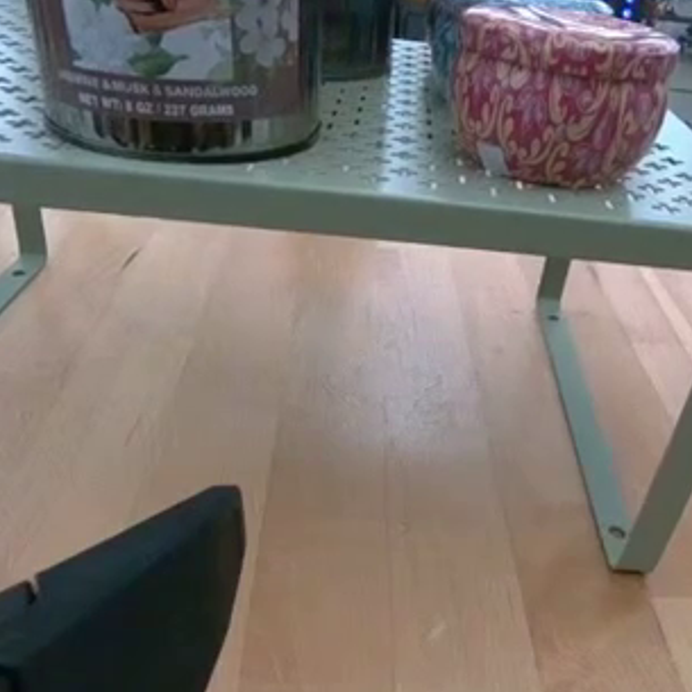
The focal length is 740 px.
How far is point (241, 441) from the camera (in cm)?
30.4
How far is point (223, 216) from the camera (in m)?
0.183
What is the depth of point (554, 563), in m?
0.273
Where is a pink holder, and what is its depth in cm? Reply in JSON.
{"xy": [563, 71], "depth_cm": 18.4}
